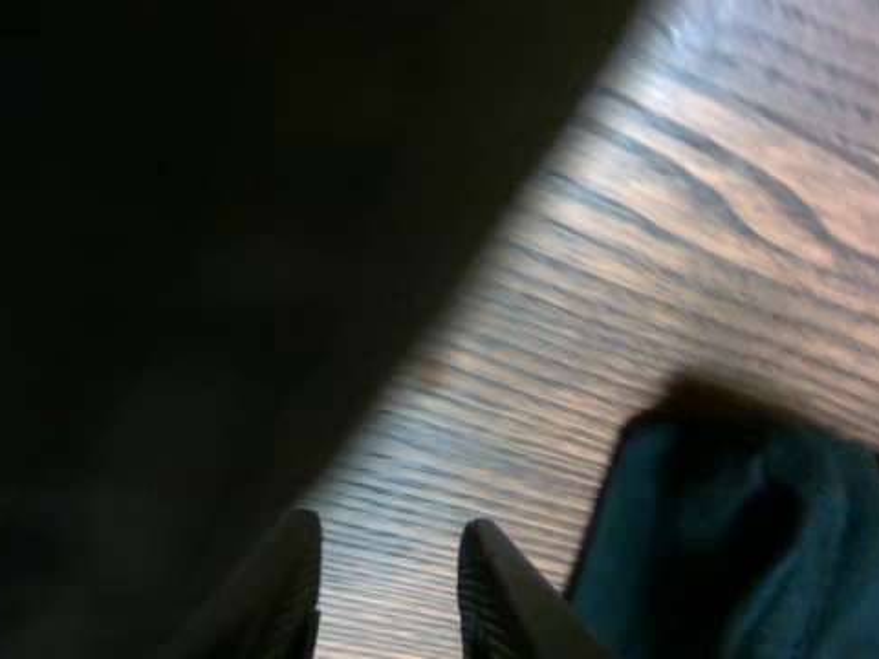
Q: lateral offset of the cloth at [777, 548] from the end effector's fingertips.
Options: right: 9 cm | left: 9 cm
right: 9 cm
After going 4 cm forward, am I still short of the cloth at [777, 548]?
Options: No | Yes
No
